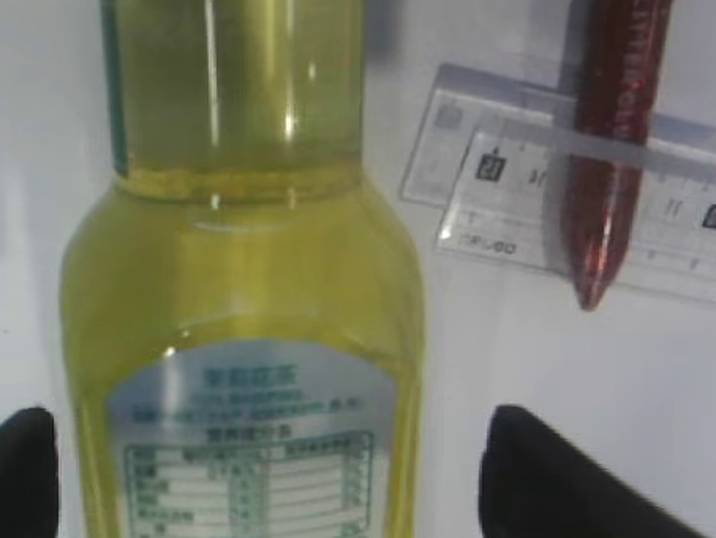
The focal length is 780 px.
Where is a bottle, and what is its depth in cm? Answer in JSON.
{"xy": [241, 296], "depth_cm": 11.0}
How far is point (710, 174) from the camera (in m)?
0.164
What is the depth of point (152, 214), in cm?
11.5
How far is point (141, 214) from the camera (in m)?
0.117
